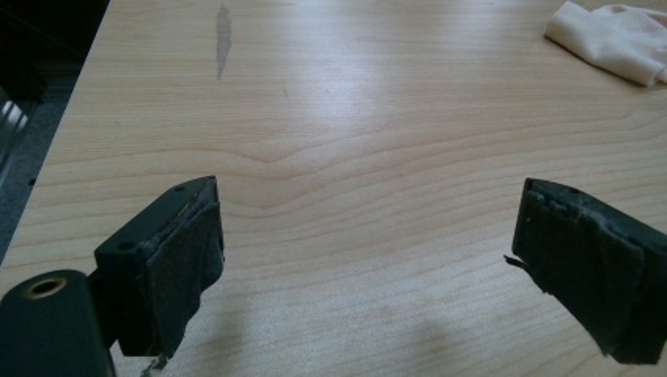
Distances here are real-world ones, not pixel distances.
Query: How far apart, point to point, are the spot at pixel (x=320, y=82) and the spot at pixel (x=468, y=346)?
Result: 14.9 cm.
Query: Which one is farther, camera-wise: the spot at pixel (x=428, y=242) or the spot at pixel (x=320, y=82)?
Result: The spot at pixel (x=320, y=82).
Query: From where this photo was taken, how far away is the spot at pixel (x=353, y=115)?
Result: 17.9 cm.
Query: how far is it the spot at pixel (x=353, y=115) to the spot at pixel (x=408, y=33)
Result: 10.6 cm.
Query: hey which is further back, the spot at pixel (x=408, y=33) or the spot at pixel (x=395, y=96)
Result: The spot at pixel (x=408, y=33).
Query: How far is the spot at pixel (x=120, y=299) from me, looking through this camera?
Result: 6.1 cm.
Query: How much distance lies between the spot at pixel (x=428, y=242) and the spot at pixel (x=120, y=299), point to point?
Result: 10.5 cm.
